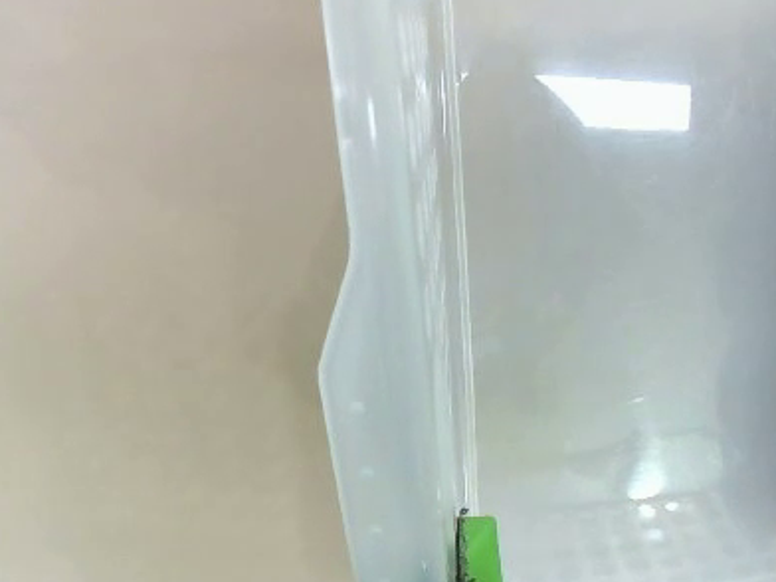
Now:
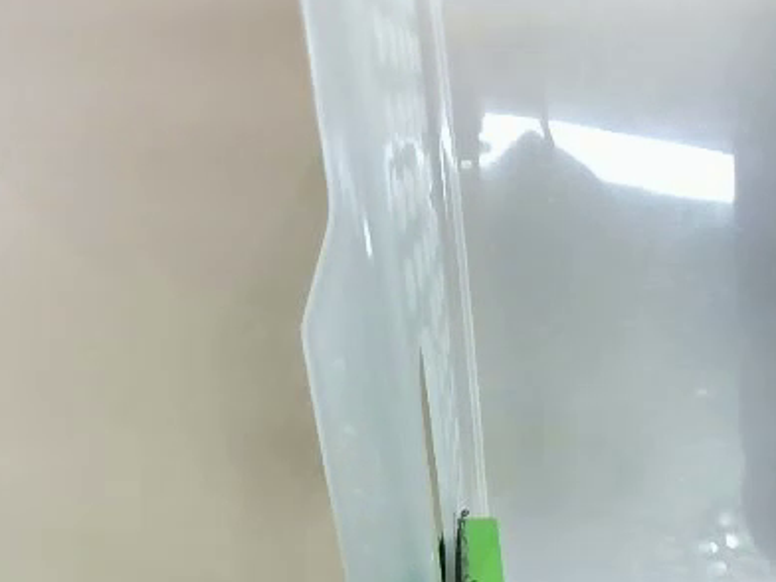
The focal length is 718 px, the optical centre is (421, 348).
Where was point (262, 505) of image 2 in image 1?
out of view
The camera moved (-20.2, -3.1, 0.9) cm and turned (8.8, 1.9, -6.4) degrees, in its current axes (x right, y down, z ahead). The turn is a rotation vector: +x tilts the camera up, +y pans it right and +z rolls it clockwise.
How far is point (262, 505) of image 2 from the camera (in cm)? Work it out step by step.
Match in image 1: out of view, so can't triangulate
Estimated depth ~ 20.8 cm
